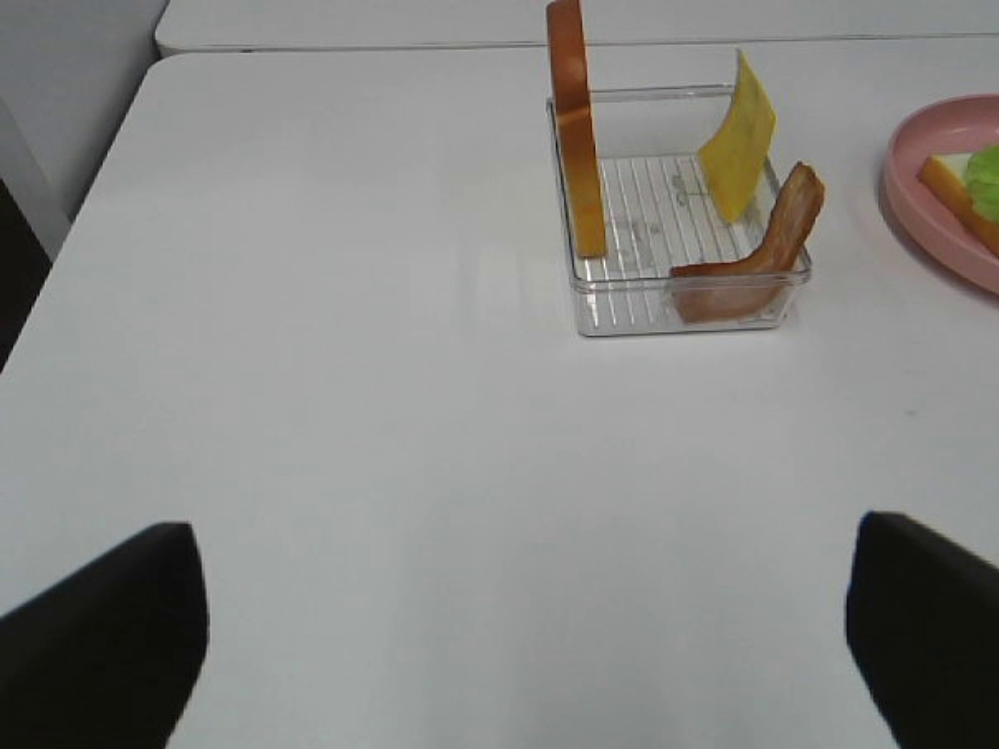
hmm, the pinched strip at [799, 202]... left of my hand or right? Reply in plain English.

My answer: right.

find the forward offset of the pinched strip at [799, 202] from the fingertips along the gripper's axis
In cm, please. Reply in plain English.

Estimated 35.8 centimeters.

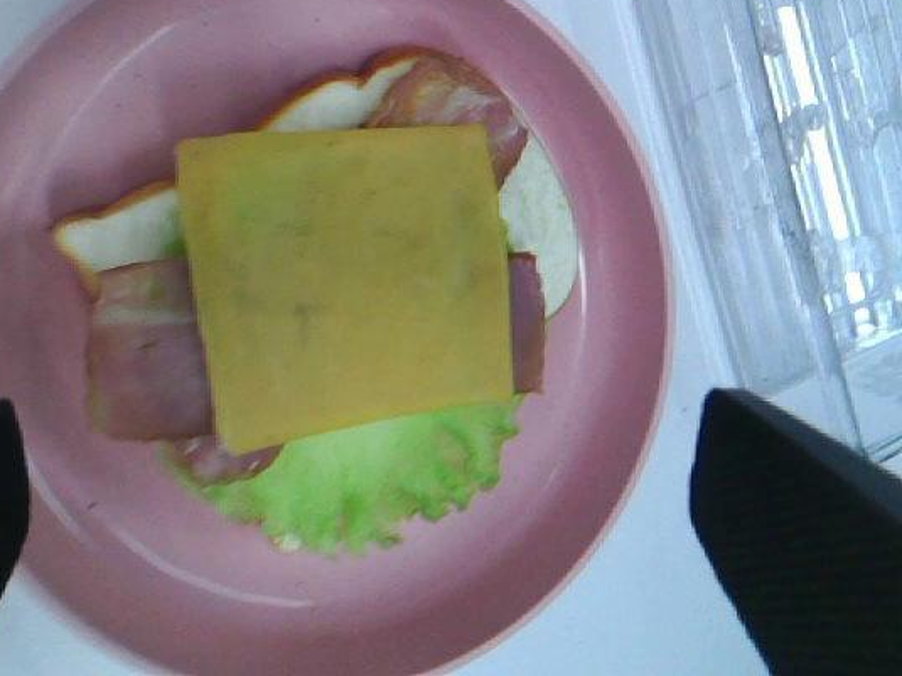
hmm, the plate at [196, 39]... left of my hand or right? Reply in plain English.

My answer: left.

find the forward offset of the bacon at [442, 90] from the fingertips along the gripper's axis
In cm, please. Reply in plain English.

Estimated 12.7 centimeters.

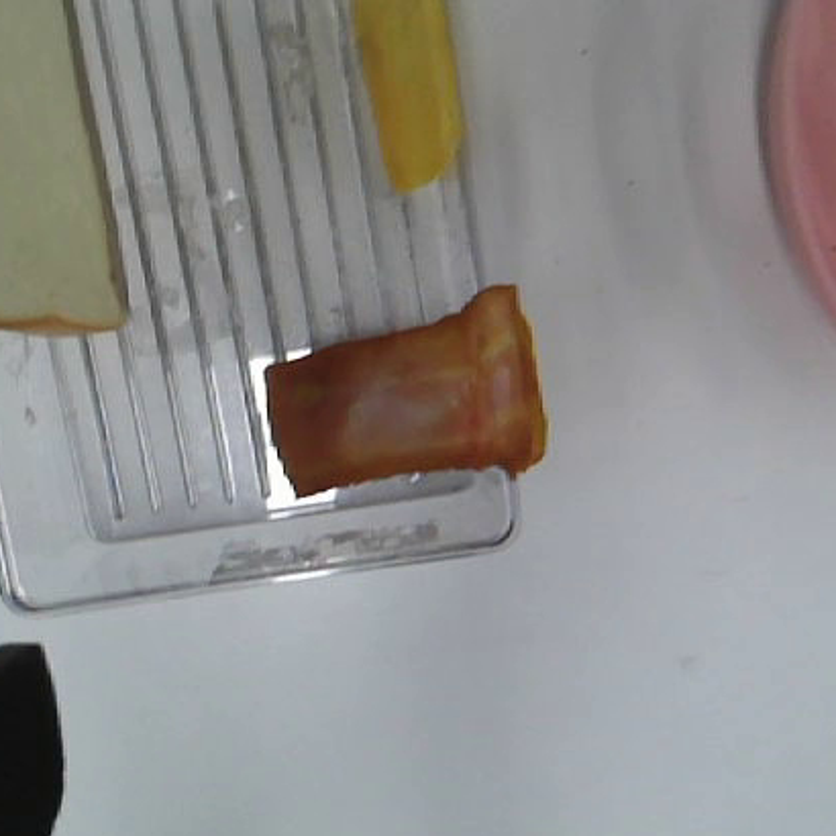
hmm, the tray at [131, 480]... left of my hand or right? Reply in plain English.

My answer: left.

find the forward offset of the bacon at [441, 396] from the fingertips along the gripper's axis
In cm, please. Reply in plain English.

Estimated 17.4 centimeters.

